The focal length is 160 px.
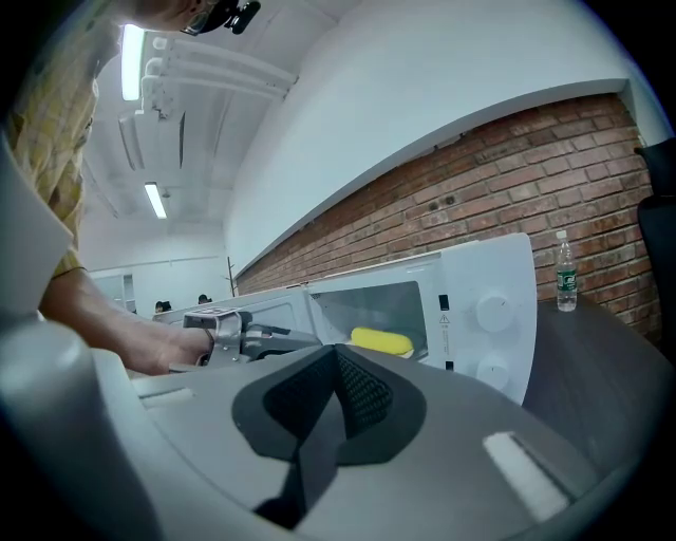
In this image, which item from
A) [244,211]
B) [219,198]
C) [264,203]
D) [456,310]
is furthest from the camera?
[219,198]

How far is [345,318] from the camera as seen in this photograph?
514 millimetres

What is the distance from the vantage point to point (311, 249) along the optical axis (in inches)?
47.47

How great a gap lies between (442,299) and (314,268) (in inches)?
42.03

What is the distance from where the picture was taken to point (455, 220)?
52.7 cm

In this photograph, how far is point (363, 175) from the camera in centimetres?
66.6

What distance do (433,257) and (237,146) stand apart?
9.366 feet

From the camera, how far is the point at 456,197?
0.508 metres

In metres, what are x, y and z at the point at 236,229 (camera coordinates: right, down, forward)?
(-1.828, -0.676, 2.522)

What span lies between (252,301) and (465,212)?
0.751 m

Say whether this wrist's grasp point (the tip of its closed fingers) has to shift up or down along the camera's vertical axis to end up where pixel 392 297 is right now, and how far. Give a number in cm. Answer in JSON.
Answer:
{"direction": "down", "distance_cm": 5.1}

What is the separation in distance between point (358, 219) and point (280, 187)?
2.558 feet

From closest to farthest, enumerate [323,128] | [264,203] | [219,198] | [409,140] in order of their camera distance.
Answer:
[409,140] < [323,128] < [264,203] < [219,198]

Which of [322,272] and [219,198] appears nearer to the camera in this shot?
[322,272]

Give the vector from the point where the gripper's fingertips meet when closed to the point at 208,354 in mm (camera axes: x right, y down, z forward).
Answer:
(-129, 38, 20)

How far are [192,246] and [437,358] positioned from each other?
489.2 centimetres

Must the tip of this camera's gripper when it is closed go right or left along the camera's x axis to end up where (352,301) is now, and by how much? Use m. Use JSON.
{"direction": "right", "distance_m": 0.055}

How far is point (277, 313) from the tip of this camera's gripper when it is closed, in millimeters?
295

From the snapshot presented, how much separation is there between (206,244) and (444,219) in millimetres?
4802

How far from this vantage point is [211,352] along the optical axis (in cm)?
12.9

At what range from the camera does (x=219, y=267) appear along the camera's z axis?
3.567 meters

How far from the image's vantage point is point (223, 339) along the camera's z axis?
13.9 cm

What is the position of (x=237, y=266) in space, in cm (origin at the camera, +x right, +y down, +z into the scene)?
(-192.5, -1.8, 273.1)

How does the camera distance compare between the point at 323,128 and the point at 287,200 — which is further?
the point at 287,200

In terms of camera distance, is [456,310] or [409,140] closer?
[456,310]

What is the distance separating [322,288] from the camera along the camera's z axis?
365 mm

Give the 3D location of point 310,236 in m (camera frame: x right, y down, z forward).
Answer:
(-0.219, -0.241, 1.192)
